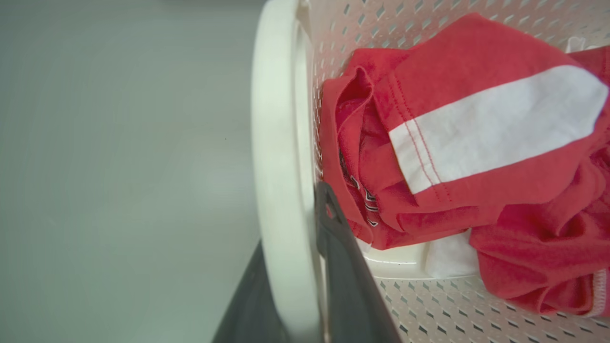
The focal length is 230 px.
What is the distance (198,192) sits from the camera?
0.222 meters

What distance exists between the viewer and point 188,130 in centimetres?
22.2
